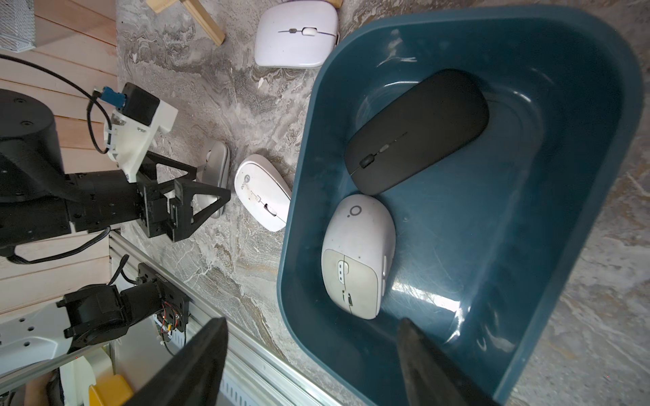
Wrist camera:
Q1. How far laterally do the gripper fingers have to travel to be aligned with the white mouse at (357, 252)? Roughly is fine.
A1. Right 0.04 m.

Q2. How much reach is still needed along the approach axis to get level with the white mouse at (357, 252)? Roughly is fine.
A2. 0.09 m.

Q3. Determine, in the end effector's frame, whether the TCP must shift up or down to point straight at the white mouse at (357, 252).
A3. Down.

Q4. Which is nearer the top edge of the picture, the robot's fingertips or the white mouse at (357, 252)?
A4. The white mouse at (357, 252).

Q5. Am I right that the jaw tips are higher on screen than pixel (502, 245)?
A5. No.

